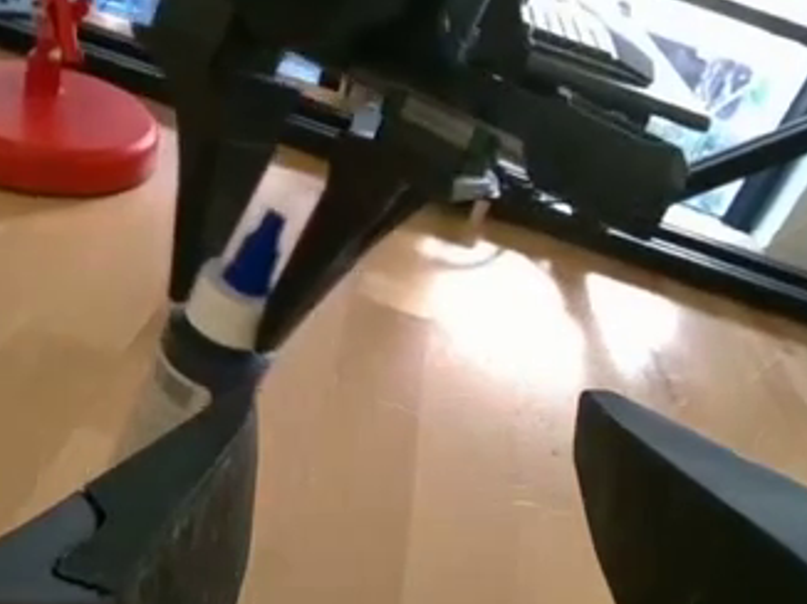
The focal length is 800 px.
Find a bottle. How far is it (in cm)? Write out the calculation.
Position in the image: (206, 362)
Edges: (169, 322), (266, 360)
Size in the image = √((266 - 169)² + (360 - 322)²) = 104 px
Real size ≈ 3.1 cm
Depth = focal length × real size / size in the image = 800 × 3.1 / 104 = 23.8 cm
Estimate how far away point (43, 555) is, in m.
0.063
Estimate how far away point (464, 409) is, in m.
0.411
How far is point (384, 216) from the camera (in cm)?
21.2
